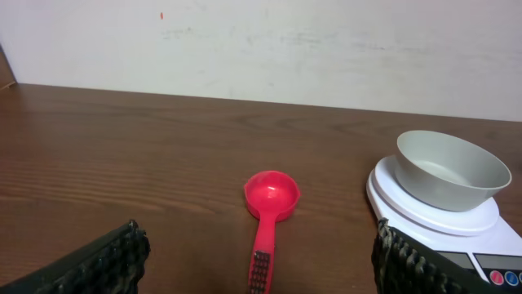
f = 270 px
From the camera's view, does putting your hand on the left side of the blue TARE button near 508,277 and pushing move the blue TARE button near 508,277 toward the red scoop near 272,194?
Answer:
no
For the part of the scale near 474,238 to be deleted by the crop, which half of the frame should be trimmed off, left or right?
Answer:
right
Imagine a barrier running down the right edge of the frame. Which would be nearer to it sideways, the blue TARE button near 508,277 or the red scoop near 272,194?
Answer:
the blue TARE button
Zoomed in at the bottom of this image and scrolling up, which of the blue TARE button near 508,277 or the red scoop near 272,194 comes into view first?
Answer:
the blue TARE button
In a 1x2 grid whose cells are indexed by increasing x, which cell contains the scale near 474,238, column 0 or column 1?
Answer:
column 1
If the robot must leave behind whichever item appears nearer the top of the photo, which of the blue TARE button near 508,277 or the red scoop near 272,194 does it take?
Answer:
the blue TARE button
